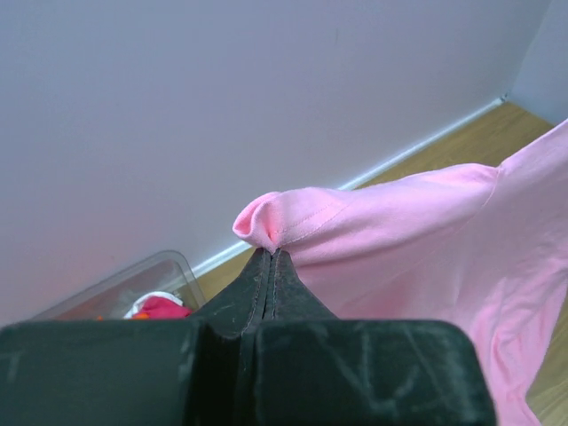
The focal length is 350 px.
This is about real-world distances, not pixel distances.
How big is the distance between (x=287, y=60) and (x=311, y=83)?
0.062m

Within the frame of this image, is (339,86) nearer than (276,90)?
No

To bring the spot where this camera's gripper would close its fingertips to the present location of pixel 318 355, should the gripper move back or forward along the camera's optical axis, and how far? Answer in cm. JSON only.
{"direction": "back", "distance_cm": 11.8}

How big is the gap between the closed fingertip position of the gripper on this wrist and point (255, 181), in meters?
0.467

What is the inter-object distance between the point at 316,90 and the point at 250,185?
0.191m

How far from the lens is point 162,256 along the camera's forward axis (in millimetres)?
599

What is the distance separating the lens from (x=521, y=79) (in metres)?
0.838

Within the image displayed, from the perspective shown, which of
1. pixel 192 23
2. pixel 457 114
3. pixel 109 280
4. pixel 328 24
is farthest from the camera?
pixel 457 114

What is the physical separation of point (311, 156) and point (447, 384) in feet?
2.052

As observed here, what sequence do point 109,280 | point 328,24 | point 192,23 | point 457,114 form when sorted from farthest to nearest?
point 457,114 → point 109,280 → point 328,24 → point 192,23

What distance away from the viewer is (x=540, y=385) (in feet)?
1.619

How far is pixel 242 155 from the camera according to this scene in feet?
1.810

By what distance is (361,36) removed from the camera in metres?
0.517

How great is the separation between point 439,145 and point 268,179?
0.442m

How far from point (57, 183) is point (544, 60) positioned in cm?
98.3

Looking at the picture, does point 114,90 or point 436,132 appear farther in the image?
point 436,132

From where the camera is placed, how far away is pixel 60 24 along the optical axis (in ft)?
1.056

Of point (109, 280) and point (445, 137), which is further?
point (445, 137)

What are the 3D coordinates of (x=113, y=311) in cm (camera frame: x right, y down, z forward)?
(-30.9, 16.7, 61.5)

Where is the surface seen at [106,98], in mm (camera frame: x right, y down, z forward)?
(-203, -134, 387)

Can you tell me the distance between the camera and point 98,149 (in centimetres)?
42.2

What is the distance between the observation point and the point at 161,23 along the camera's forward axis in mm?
366

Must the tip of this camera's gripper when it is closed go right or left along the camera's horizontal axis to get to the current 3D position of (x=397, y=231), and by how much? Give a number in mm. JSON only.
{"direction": "right", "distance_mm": 69}

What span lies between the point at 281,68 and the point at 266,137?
0.356 ft

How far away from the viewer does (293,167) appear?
2.086 feet

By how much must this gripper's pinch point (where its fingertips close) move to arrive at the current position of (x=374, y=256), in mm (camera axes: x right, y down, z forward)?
(57, 6, 53)

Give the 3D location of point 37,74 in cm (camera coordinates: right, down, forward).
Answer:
(-24.5, -14.2, 33.8)
